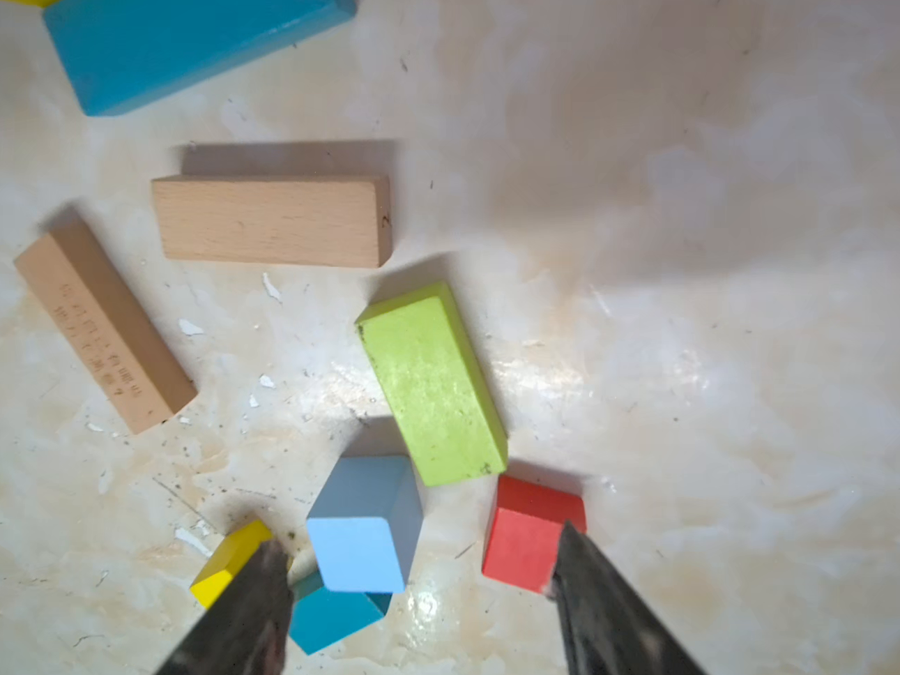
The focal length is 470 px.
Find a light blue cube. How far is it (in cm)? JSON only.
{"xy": [366, 513], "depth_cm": 15.6}
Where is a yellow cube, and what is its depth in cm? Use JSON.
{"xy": [226, 554], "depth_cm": 19.7}
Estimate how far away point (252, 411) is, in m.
0.189
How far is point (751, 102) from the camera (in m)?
0.122
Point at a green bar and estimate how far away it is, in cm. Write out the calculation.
Position in the image: (413, 333)
Endpoints: (399, 297), (468, 478)
Apparent size = sqrt((468 - 399)^2 + (478 - 297)^2) = 194 px
Real size: about 6.2 cm
Depth = focal length * real size / apparent size = 470 * 6.2 / 194 = 15.0 cm
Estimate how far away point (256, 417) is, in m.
0.190
